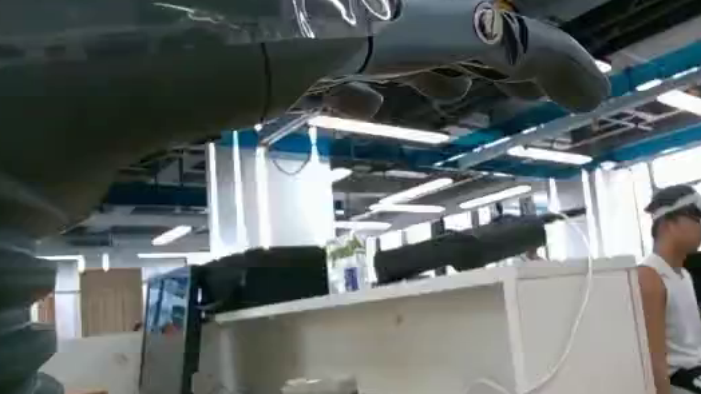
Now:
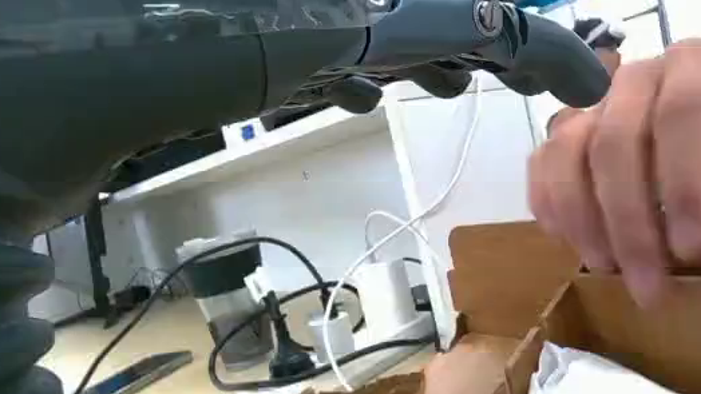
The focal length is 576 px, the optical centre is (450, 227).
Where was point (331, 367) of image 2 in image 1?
out of view
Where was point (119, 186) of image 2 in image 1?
[220, 308]
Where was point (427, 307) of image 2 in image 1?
out of view
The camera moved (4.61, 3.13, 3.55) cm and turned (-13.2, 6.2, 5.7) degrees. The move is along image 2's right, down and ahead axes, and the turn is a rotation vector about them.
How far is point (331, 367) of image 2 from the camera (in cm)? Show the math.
In image 1: out of view, so can't triangulate
Estimated depth ≈ 45.5 cm
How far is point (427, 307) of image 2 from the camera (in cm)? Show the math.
In image 1: out of view, so can't triangulate
Estimated depth ≈ 57.1 cm
